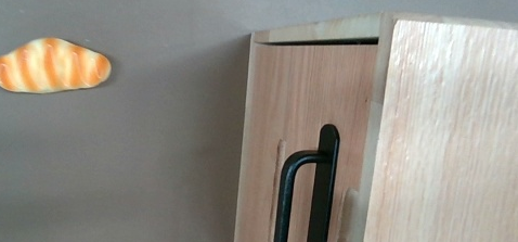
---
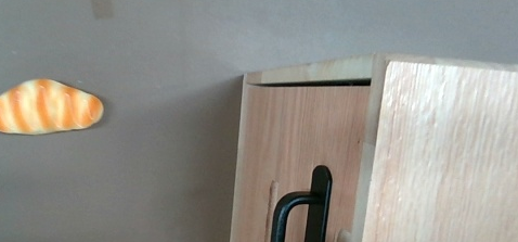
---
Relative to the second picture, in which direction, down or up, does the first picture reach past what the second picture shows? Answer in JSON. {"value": "down"}
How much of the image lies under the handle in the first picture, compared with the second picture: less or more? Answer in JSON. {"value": "more"}
